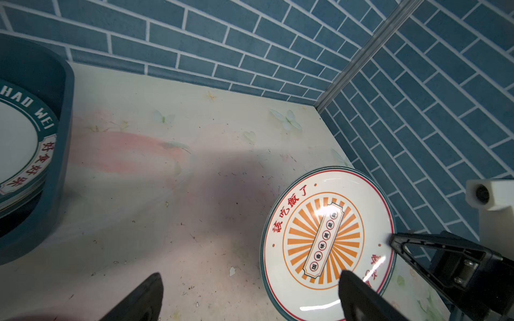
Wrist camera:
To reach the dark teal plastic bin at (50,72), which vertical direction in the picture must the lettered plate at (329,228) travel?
up
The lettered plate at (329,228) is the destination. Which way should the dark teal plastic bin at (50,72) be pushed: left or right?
right
